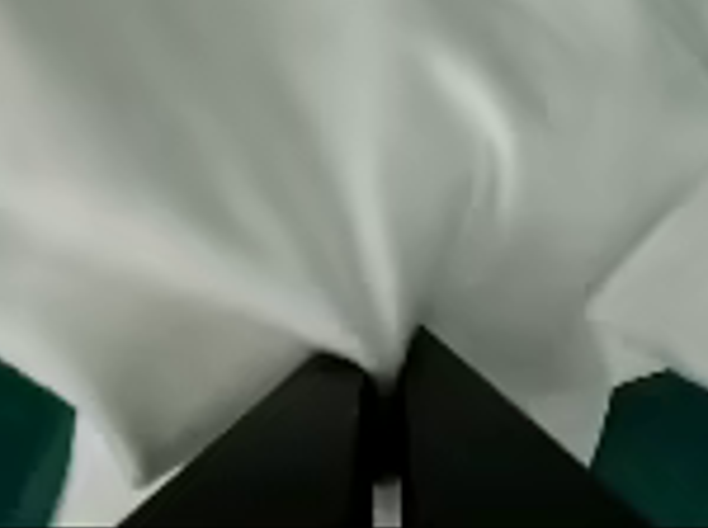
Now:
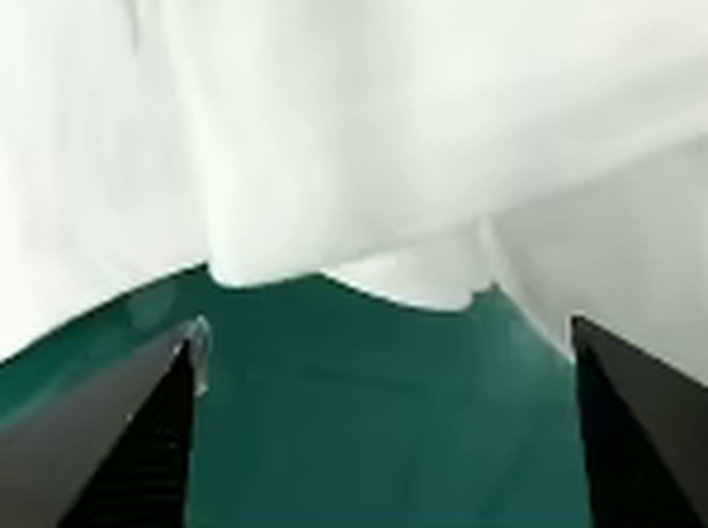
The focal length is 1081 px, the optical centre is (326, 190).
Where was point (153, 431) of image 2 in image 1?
on the gripper
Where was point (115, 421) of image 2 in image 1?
on the gripper
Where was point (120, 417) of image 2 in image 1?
on the gripper
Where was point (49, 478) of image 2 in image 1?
on the gripper
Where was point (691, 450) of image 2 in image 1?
on the gripper
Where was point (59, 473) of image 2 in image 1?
on the gripper
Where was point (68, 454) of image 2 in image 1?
on the gripper
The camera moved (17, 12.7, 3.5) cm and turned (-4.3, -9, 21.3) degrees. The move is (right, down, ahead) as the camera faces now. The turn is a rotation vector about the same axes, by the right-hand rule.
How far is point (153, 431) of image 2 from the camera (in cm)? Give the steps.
In image 1: it moves with the camera, so can't triangulate
Estimated depth ≈ 13.6 cm
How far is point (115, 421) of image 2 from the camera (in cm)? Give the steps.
In image 1: it moves with the camera, so can't triangulate
Estimated depth ≈ 12.7 cm
